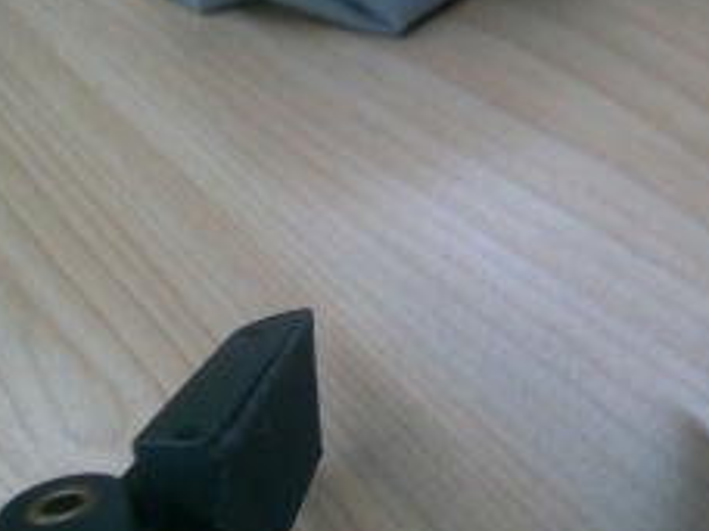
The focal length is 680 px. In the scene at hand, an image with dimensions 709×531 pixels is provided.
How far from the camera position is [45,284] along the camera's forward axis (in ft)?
0.436

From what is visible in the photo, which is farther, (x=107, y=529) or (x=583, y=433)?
(x=583, y=433)

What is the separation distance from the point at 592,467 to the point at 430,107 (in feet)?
0.273

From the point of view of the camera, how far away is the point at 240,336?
0.086 m

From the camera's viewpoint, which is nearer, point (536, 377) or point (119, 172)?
point (536, 377)

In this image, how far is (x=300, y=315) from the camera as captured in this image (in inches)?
3.54

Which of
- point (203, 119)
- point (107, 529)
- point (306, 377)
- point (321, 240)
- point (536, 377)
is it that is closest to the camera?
point (107, 529)

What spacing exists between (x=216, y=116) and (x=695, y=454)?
11.6cm

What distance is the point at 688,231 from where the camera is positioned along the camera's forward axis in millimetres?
120

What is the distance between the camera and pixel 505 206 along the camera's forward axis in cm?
12.8

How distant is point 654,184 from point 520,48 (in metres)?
0.048

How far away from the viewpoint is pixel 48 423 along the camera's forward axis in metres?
0.116

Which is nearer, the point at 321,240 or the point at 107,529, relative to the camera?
the point at 107,529

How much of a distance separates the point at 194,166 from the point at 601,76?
8.9 centimetres

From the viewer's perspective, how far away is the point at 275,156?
14.4 cm

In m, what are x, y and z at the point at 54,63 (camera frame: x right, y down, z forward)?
(-0.067, -0.046, 0.170)

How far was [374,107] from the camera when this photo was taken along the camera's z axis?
14.8 centimetres

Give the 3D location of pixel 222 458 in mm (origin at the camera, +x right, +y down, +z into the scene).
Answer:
(-12, 17, 63)

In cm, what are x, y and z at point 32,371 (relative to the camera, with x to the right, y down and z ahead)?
(-5.3, 1.8, 12.2)

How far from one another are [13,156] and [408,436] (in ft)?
0.340

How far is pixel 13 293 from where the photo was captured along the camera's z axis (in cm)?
13.2

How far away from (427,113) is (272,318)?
72 millimetres

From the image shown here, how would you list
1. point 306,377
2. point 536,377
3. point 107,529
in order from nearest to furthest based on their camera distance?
point 107,529 → point 306,377 → point 536,377
